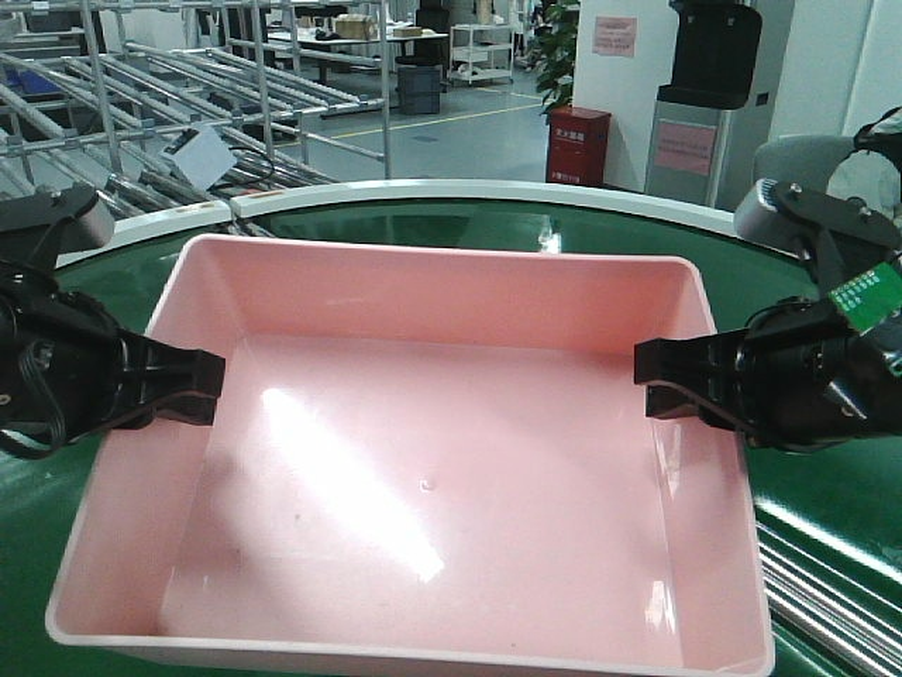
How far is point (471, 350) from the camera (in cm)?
50.9
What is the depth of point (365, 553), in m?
0.423
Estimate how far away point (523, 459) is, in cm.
45.8
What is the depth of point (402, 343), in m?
0.512
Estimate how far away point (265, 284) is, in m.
0.467
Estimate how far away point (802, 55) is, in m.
3.217
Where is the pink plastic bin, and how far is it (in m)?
(417, 457), 0.459 m
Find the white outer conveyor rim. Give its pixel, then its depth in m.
(689, 209), 1.596 m
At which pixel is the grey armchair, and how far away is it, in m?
(809, 161), 2.095 m
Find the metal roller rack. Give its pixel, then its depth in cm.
(112, 112), 219.7 cm
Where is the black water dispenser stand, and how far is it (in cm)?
(688, 130), 327.9 cm
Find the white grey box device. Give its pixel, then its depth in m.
(199, 150), 1.993 m
